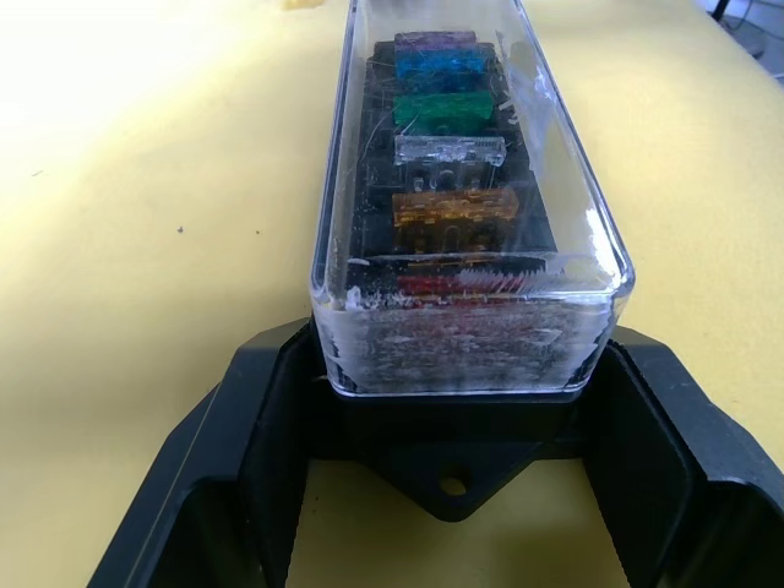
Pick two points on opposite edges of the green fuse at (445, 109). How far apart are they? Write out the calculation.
True size: about 2.0 cm
Opposite edges: (394, 112), (492, 108)
Size in pixels = sqrt((492 - 394)^2 + (112 - 108)^2) = 98 px
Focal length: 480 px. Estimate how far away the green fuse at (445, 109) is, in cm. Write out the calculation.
Distance from the camera = focal length * true size / size in pixels = 480 * 2.0 / 98 = 9.8 cm
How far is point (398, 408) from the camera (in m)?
0.072
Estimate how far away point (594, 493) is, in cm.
7.9
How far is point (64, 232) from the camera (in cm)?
13.0
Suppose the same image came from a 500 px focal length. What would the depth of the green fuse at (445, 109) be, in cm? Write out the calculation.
Distance from the camera = focal length * true size / size in pixels = 500 * 2.0 / 98 = 10.2 cm
